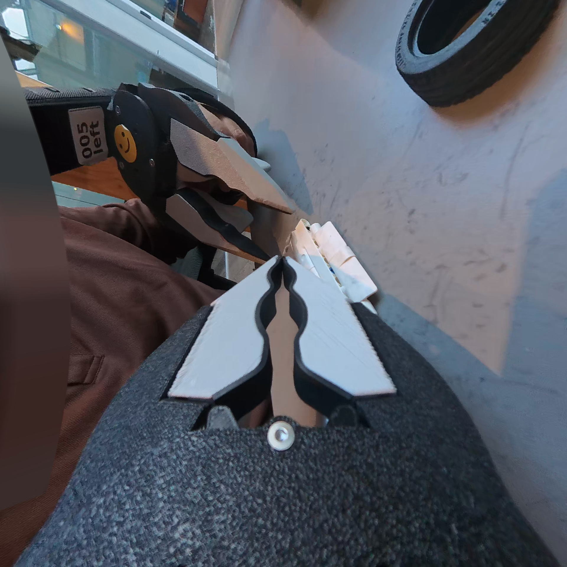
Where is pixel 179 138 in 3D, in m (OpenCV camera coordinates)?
(-0.071, -0.099, 0.162)

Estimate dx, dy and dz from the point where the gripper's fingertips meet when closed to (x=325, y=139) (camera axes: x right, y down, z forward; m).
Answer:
(0.030, -0.086, 0.012)

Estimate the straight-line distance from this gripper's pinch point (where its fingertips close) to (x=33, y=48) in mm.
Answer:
5221

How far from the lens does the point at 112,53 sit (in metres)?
3.260

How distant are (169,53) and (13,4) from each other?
168.4 cm

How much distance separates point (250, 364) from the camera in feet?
0.235

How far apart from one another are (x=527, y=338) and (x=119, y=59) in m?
5.078

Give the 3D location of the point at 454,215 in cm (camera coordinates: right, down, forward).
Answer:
(6.6, -2.6, 9.2)

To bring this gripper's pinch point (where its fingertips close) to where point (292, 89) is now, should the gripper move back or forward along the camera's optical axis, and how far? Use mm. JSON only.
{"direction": "forward", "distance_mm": 61}

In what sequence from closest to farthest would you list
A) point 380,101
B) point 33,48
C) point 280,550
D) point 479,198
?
point 280,550 < point 479,198 < point 380,101 < point 33,48

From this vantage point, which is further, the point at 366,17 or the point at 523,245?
the point at 366,17

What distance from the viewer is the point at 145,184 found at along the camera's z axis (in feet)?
0.636

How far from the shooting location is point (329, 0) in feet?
0.593

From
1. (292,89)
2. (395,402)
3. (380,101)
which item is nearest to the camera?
(395,402)

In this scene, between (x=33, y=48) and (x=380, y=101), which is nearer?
(x=380, y=101)

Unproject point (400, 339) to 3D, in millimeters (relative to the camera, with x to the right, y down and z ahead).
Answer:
(40, 19, 81)

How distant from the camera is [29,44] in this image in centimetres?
302.1

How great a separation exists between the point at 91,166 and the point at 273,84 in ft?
2.207

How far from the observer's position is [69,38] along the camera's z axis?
310.3 centimetres

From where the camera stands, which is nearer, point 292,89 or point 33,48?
point 292,89

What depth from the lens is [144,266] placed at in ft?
1.004

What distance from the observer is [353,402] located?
2.47 inches

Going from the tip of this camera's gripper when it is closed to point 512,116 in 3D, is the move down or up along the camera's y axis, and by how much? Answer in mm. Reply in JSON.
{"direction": "up", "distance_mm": 43}

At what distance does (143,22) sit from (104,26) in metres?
0.698

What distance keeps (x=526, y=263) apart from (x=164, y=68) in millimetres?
4788

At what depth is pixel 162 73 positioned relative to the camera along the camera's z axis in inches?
135.65

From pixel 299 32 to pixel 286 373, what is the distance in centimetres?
29.5
